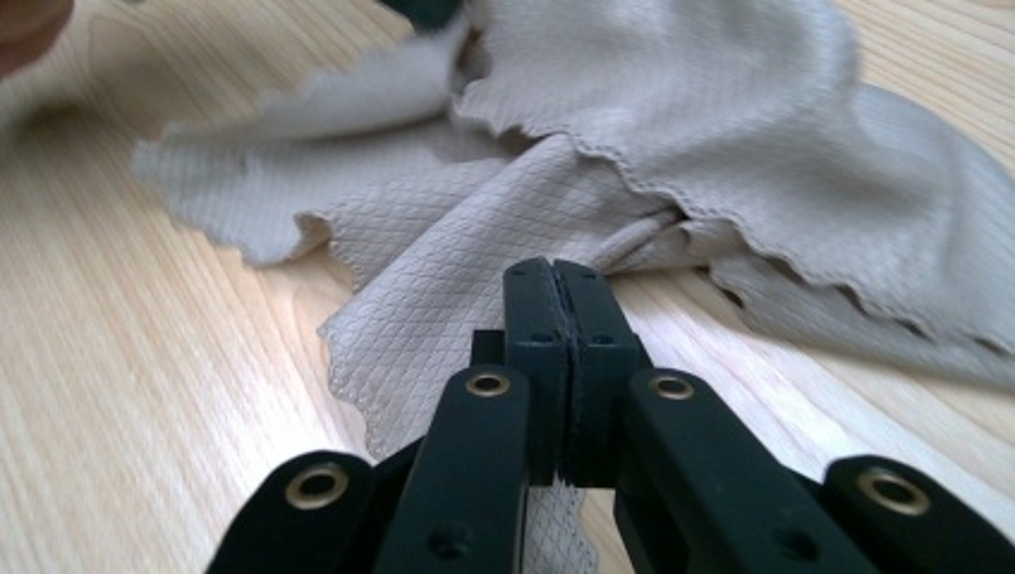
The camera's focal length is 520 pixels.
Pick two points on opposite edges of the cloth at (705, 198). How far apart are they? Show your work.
Real size ≈ 19.2 cm
Edges: (242, 250), (999, 166)
Apparent size = √((999 − 242)² + (250 − 166)²) = 762 px
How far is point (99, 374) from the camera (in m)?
0.133
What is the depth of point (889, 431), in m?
0.112
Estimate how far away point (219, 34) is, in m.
0.189
